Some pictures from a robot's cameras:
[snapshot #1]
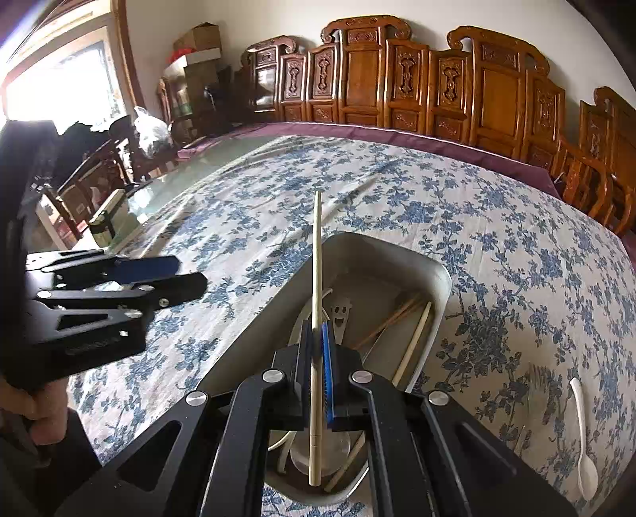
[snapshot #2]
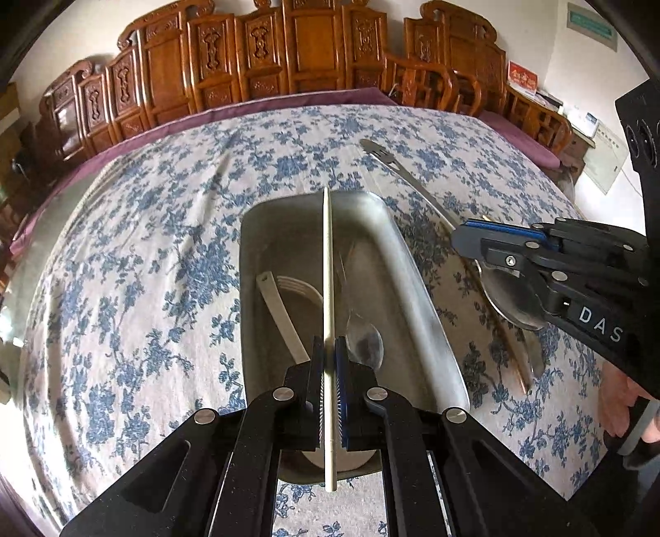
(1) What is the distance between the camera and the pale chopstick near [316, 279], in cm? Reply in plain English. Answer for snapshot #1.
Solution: 14.7 centimeters, roughly.
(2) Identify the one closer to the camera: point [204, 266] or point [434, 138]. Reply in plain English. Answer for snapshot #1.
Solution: It's point [204, 266].
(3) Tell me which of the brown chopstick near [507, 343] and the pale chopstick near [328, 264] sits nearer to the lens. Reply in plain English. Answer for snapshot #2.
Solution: It looks like the pale chopstick is nearer.
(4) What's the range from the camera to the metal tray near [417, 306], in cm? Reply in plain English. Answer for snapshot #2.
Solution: I'd estimate 17.7 centimeters.
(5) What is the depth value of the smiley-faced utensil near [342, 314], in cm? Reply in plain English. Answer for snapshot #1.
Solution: The smiley-faced utensil near [342, 314] sits about 22.8 centimeters away.
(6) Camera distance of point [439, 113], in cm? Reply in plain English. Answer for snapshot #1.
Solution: The camera is 88.1 centimeters from point [439, 113].
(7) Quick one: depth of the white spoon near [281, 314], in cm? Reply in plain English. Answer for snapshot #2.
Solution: I'd estimate 18.2 centimeters.
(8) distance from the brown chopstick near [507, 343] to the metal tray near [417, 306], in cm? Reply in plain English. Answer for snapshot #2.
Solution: My estimate is 11.4 centimeters.
